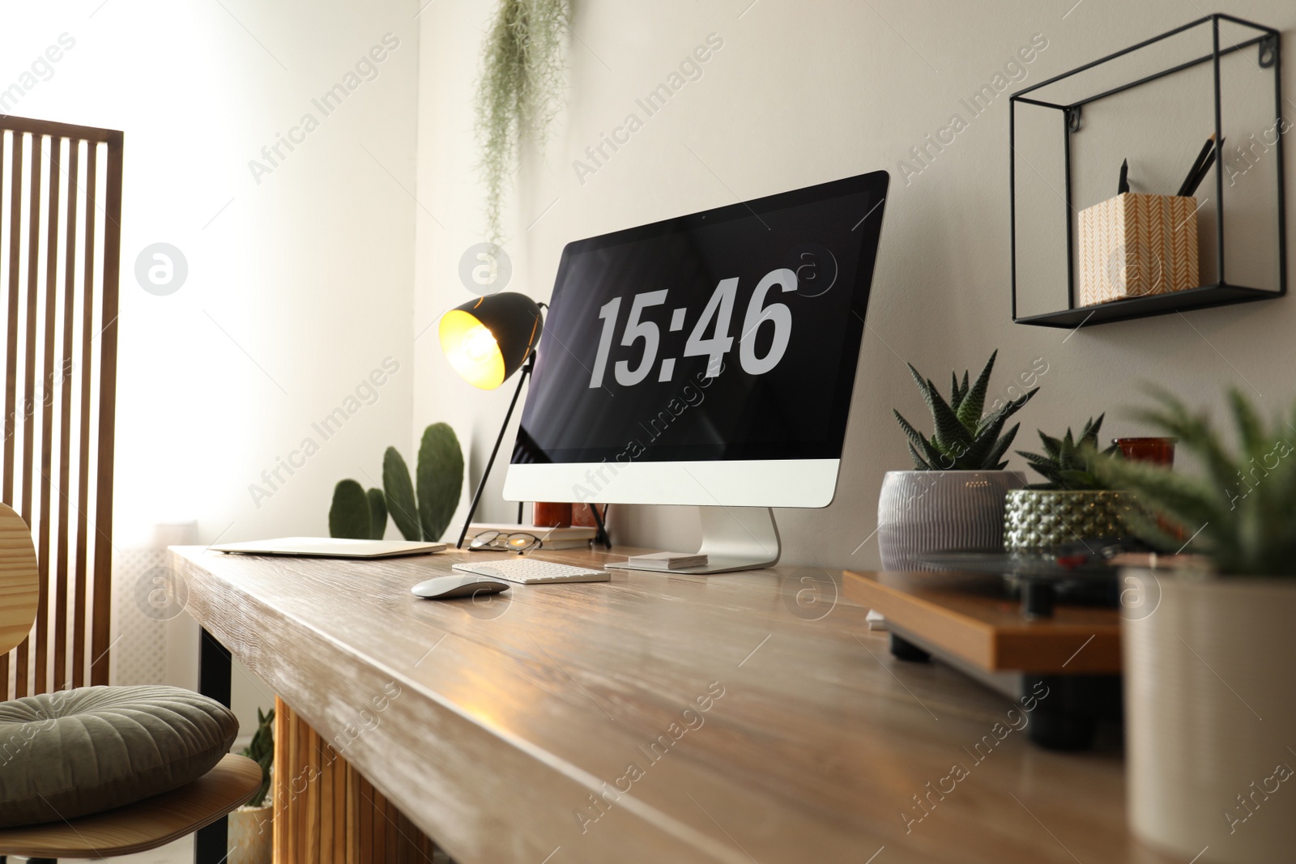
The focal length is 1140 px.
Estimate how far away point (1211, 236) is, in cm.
113.8
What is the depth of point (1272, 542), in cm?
59.4
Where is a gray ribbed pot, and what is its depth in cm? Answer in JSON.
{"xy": [941, 513], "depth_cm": 108.1}
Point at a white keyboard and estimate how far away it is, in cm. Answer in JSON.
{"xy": [533, 572], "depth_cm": 135.8}
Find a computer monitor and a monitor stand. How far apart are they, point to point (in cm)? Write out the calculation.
Computer monitor: pixel (706, 365), depth ≈ 152.2 cm
Monitor stand: pixel (731, 540), depth ≈ 155.4 cm
Difference across the image ≈ 23.9 cm
Depth difference = 155.4 − 152.2 = 3.2 cm
Distance = √(difference across the image² + depth difference²) = √(23.9² + 3.2²) = 24.1 cm
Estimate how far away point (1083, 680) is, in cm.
69.0
